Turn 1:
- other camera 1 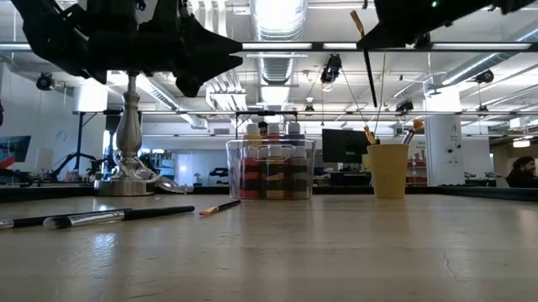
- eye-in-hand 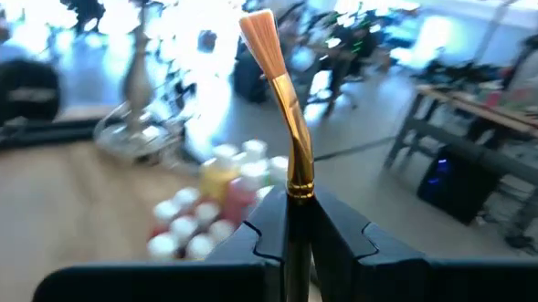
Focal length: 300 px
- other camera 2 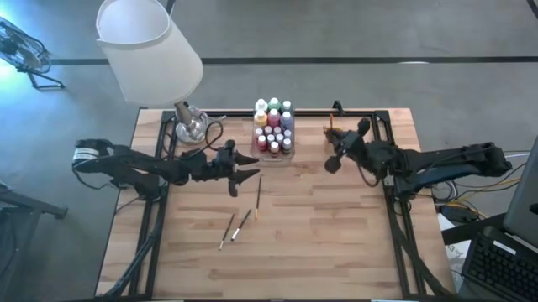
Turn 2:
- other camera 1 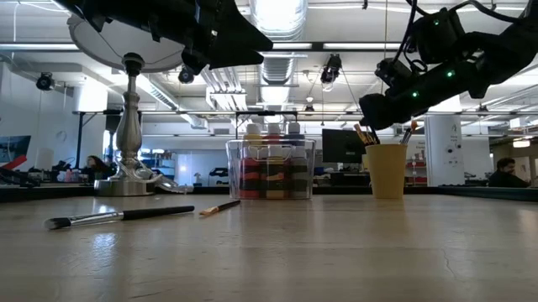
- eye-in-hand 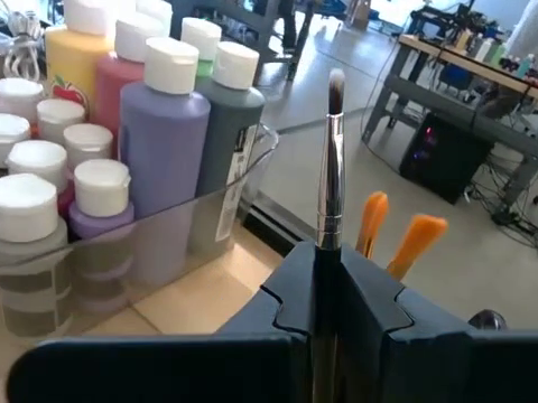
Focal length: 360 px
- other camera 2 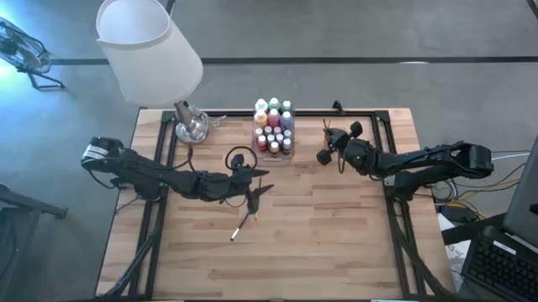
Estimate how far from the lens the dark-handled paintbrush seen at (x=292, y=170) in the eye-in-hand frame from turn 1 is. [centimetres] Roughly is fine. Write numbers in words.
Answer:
Nine centimetres.
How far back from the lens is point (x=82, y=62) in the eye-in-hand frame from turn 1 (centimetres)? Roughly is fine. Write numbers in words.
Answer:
Three hundred thirty-nine centimetres.
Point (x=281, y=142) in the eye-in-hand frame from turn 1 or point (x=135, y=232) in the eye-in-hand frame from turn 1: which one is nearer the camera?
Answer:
Point (x=135, y=232) in the eye-in-hand frame from turn 1.
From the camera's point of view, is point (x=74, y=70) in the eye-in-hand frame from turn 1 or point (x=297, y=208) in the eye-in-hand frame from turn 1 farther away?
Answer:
Point (x=74, y=70) in the eye-in-hand frame from turn 1.
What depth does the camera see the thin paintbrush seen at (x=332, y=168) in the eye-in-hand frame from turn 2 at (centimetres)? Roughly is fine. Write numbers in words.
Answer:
Nine centimetres.
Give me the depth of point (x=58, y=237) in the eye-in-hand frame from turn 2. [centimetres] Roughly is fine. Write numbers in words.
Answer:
Nineteen centimetres.
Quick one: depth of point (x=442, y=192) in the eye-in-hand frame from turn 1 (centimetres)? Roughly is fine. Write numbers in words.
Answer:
Two hundred thirty-eight centimetres.
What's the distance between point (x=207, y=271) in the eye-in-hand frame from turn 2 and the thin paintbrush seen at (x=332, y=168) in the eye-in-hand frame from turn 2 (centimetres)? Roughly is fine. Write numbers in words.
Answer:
Twenty-three centimetres.
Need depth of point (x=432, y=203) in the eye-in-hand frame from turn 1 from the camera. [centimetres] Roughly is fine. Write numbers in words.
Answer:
Two hundred forty-five centimetres.
